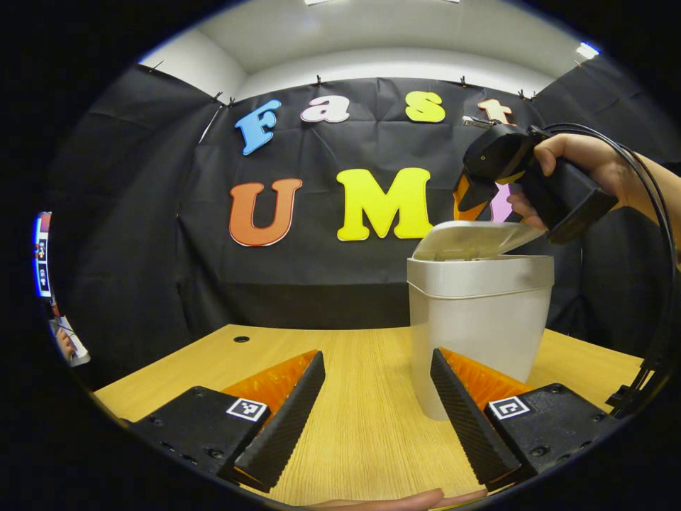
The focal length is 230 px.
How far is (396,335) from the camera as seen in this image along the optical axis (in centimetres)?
60.5

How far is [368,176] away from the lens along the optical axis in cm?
76.7

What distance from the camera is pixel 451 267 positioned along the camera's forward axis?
0.200 meters

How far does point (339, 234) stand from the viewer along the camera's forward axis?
2.445 feet

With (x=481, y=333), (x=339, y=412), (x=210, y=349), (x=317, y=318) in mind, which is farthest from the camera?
(x=317, y=318)

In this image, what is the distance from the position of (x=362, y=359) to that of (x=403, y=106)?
1.089 m

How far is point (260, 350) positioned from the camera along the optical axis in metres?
0.525

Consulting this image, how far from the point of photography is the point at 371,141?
2.570 ft

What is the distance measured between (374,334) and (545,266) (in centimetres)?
52.9

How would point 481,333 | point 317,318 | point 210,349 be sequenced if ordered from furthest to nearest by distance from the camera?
1. point 317,318
2. point 210,349
3. point 481,333

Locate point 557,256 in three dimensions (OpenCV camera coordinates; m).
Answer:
(0.907, -0.003, 0.628)

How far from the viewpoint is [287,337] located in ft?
2.051

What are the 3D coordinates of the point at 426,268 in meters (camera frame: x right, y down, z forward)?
(0.091, 0.016, 0.226)

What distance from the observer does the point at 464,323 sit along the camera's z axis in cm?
19.8

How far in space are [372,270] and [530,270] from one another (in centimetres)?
53.1

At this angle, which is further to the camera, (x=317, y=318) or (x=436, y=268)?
(x=317, y=318)

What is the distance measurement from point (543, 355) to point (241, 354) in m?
0.742

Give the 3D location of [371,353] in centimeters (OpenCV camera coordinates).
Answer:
(6.7, 27.0, 50.2)

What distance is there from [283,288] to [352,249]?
0.269 m

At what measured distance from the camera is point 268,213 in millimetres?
784

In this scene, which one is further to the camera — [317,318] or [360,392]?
[317,318]

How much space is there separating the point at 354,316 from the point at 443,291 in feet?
1.717

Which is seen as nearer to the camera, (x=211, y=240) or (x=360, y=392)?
(x=360, y=392)
